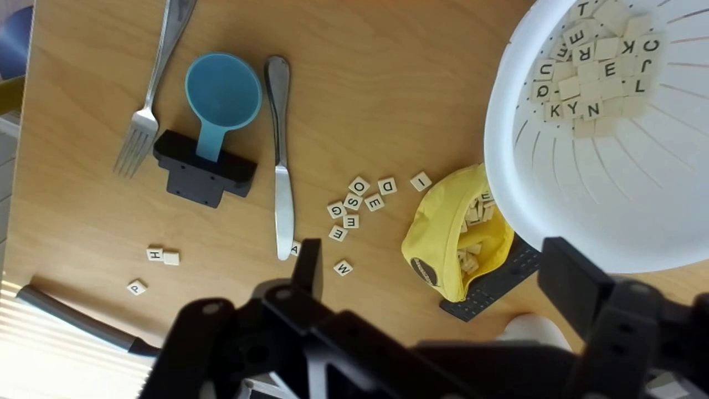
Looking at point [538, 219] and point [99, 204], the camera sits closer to point [538, 219].
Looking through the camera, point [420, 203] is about 47.8 centimeters away.
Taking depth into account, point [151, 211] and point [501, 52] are 42.8 centimeters apart.
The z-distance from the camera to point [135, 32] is 38.7 centimeters.
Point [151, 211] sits 49.1 centimeters from the camera.
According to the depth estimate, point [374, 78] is 40.4 centimeters from the camera.
